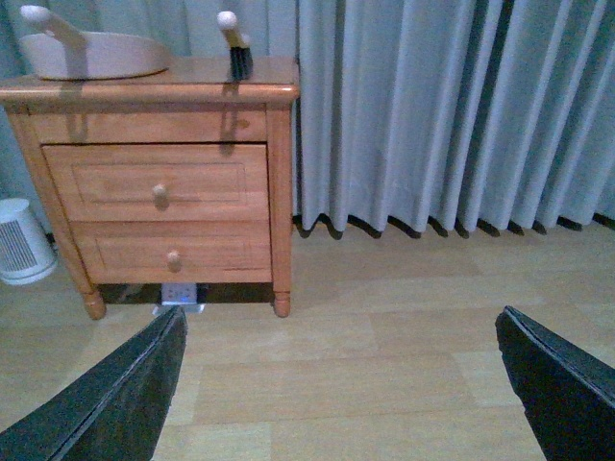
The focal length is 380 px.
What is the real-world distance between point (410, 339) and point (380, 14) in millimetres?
731

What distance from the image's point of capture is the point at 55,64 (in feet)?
1.980

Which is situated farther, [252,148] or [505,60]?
[505,60]

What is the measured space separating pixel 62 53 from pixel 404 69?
0.692 m

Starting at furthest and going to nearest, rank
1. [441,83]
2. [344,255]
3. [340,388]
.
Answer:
[344,255] → [441,83] → [340,388]

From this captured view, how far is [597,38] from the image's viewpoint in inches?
34.51

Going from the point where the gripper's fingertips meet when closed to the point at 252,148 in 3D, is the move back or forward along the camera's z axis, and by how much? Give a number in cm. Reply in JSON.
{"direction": "forward", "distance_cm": 56.1}

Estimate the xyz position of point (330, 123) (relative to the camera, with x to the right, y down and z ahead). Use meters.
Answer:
(0.057, -0.279, 0.955)

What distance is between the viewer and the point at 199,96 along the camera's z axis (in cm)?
58.4

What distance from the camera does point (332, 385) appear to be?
2.431ft

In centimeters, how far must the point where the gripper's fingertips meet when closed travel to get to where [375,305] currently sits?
87.8

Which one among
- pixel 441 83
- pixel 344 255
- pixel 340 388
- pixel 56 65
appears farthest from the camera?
pixel 344 255

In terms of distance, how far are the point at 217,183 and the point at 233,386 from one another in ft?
1.278

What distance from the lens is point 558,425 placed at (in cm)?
7.9

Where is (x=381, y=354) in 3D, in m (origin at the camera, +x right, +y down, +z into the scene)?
(0.156, 0.254, 0.810)

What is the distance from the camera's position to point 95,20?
833 millimetres

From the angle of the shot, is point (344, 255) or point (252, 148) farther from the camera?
point (344, 255)

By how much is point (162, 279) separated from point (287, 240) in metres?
0.270

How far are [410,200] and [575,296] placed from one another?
481mm

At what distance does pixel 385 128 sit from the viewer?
0.974 m

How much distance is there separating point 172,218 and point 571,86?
959 mm

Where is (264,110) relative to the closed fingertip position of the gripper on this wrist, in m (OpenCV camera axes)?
(-0.077, -0.223, 0.516)

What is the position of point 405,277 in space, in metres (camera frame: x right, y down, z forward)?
(0.271, 0.115, 1.050)

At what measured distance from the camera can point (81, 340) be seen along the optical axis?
2.681 ft

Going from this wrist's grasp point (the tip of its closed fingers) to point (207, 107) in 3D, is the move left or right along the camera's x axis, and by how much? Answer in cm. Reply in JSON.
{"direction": "left", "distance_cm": 16.8}

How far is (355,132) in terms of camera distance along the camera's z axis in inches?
38.38
